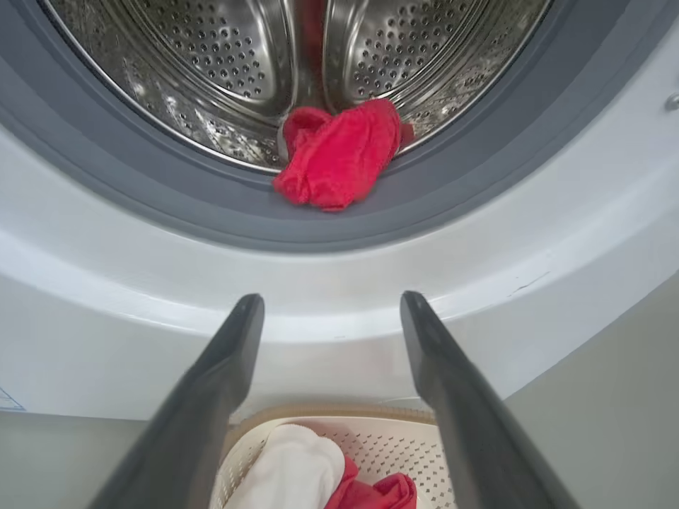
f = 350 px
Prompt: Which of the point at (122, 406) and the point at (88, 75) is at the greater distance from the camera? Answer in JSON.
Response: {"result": "point at (122, 406)"}

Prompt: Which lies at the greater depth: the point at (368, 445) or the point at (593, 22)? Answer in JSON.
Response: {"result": "point at (368, 445)"}

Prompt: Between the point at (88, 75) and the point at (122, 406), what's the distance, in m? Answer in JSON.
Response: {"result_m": 0.301}

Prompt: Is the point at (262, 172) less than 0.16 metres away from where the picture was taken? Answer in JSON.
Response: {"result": false}

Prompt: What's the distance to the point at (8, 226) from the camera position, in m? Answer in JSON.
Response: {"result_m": 0.189}

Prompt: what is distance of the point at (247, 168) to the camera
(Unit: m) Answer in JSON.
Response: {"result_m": 0.243}

